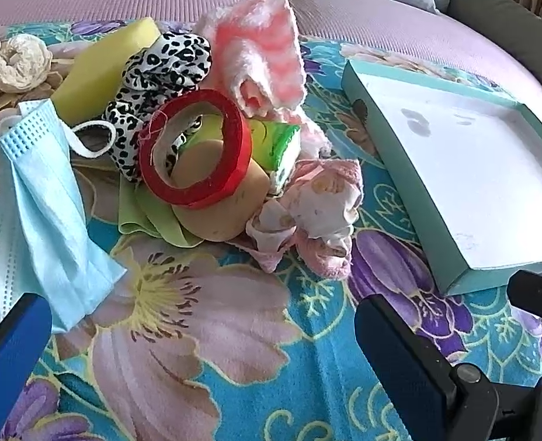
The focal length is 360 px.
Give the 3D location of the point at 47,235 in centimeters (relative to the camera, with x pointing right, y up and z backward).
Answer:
(-8.4, -0.7, -11.7)

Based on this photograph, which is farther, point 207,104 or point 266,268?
point 266,268

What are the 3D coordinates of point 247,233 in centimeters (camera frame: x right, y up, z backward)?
(-1.2, -0.7, -18.6)

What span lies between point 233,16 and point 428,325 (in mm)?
212

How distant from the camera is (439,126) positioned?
325mm

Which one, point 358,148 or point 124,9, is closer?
point 358,148

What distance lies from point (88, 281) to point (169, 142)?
0.254 feet

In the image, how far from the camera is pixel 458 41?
63.7 centimetres

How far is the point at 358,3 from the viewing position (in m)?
0.642

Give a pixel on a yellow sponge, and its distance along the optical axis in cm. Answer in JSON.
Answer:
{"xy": [103, 66], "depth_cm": 20.0}

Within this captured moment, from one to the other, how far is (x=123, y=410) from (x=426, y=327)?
15.8 centimetres

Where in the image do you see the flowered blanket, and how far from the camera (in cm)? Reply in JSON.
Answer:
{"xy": [202, 353], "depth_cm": 14.6}

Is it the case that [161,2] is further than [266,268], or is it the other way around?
[161,2]

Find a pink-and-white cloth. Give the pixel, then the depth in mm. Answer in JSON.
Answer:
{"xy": [261, 49], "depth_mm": 196}

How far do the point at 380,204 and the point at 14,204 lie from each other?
21.3 centimetres

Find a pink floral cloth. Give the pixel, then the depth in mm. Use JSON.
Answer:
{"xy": [313, 213], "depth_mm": 154}

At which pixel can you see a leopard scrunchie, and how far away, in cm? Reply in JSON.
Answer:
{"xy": [156, 79], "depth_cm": 17.7}

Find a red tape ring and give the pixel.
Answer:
[196,155]

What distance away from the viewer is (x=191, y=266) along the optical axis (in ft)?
0.576

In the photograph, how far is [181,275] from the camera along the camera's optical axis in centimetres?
17.1

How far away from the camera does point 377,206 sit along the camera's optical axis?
0.235m

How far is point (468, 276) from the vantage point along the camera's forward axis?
0.180 m

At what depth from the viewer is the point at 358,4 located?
0.630 metres
